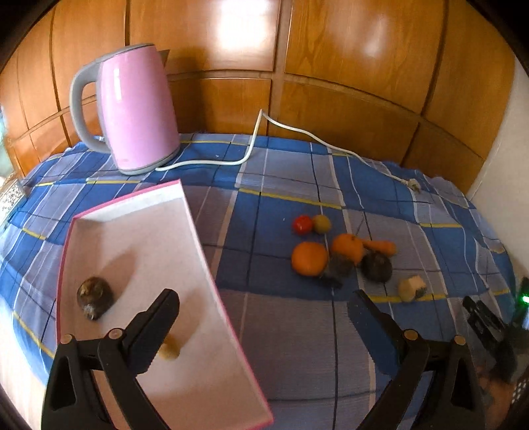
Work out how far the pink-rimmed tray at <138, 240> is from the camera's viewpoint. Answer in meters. 0.225 meters
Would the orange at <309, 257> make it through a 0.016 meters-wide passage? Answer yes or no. no
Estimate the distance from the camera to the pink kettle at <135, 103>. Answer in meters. 0.234 meters
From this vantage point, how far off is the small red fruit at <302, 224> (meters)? 0.251 meters
